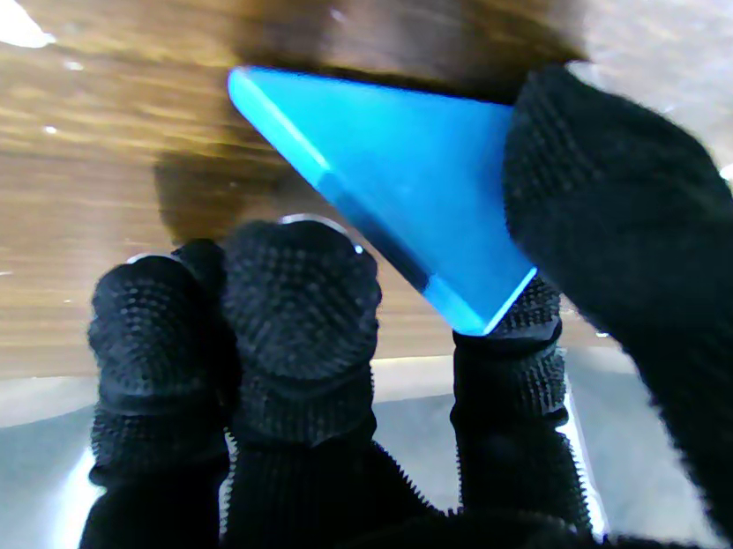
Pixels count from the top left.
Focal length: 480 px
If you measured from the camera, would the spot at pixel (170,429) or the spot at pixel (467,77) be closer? spot at pixel (467,77)
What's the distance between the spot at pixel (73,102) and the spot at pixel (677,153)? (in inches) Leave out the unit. 3.1
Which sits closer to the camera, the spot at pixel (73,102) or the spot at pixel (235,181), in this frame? spot at pixel (73,102)
